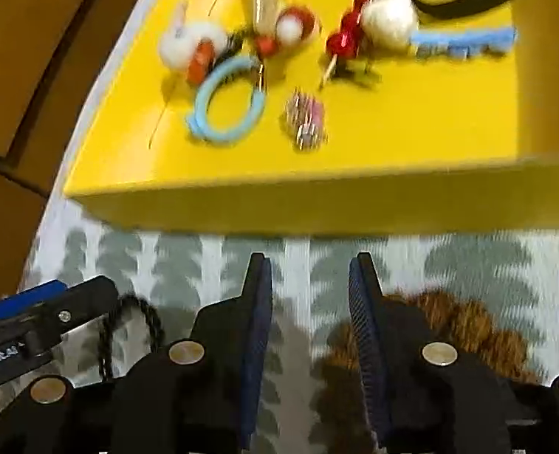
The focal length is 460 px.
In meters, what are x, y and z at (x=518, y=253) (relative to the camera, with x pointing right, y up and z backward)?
(0.096, -0.014, -0.168)

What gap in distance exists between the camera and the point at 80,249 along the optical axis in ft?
1.17

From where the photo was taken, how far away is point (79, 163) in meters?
0.30

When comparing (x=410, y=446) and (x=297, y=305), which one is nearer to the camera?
(x=410, y=446)

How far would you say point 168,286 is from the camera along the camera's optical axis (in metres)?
0.30

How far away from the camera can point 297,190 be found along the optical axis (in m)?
0.19

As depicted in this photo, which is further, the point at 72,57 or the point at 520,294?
the point at 72,57

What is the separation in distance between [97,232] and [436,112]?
0.27 meters

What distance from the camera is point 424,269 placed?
19.3cm

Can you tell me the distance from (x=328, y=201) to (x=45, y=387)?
0.14 m

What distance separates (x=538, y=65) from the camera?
0.19m

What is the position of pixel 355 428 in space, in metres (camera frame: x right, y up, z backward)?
(0.033, -0.094, -0.195)

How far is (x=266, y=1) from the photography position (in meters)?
0.30

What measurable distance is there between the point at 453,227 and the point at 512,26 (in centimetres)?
12.0

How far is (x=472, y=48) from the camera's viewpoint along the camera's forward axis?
205mm

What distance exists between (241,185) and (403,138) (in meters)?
0.08

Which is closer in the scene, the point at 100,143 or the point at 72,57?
the point at 100,143
